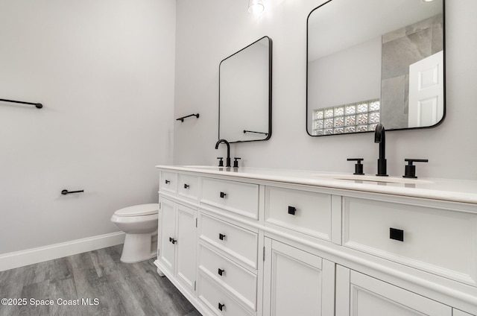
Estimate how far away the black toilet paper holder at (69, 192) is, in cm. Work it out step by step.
Endpoints: (60, 191), (84, 191)
Real size ~ 22.0 cm
Size in the image = 84 - 60 = 24 px
Focal length ~ 220 px
Distance = focal length * real size / size in the image = 220 * 22.0 / 24 = 201.7 cm
